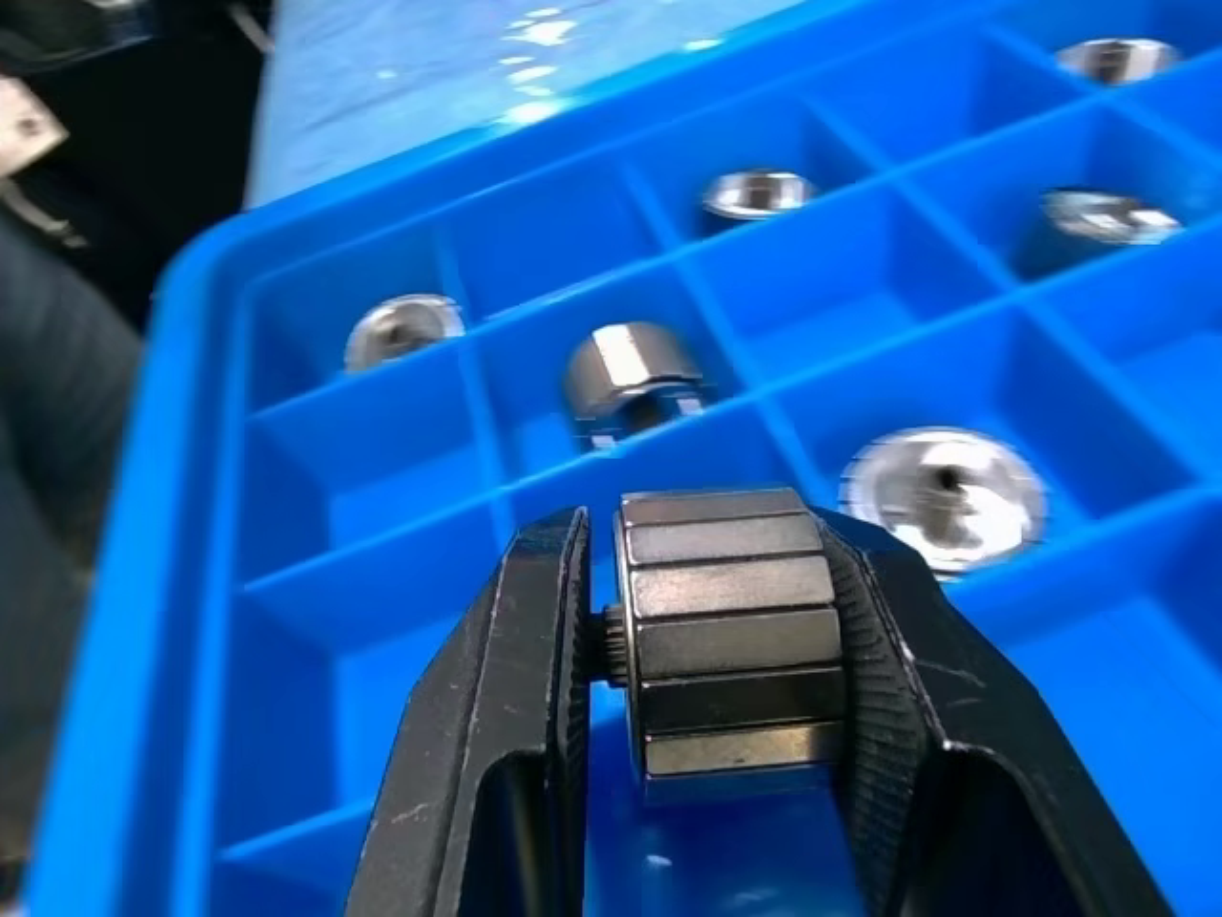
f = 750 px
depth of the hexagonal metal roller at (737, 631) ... 79 millimetres.
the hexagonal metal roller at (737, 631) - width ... 25 millimetres.
